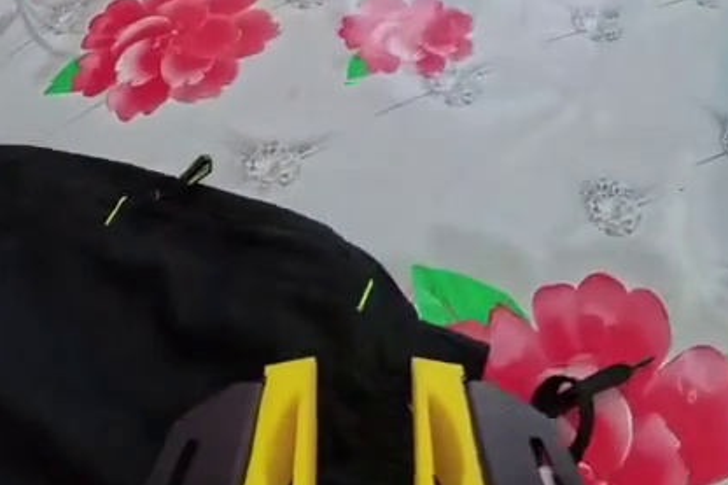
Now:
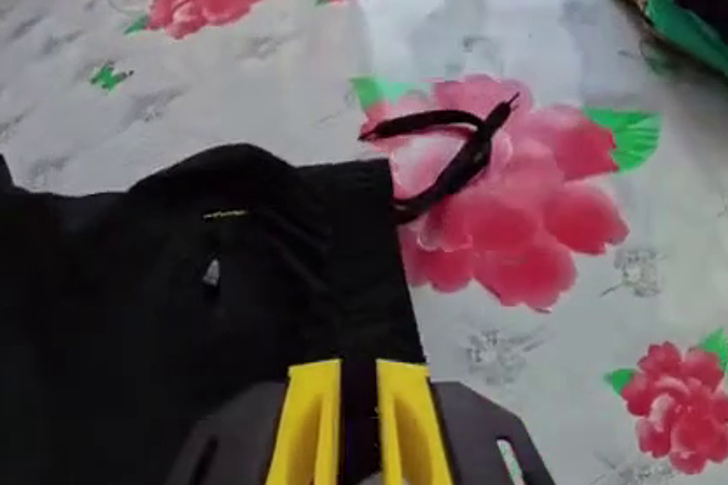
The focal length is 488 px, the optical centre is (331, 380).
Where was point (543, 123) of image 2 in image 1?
[678, 383]
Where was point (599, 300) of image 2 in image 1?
out of view
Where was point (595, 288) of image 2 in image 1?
out of view
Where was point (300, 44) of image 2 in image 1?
[323, 166]
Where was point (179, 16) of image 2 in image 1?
[126, 68]
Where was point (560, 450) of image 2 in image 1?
out of view
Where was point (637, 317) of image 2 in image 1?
out of view
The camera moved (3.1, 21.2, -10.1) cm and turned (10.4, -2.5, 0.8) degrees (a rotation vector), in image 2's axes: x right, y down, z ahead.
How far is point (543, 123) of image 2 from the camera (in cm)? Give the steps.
In image 1: (678, 383)
Lens distortion: too large to triangulate
Depth by eye ~ 29.4 cm
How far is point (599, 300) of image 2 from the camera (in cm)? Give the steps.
In image 1: out of view, so can't triangulate
Depth by eye ~ 25.7 cm
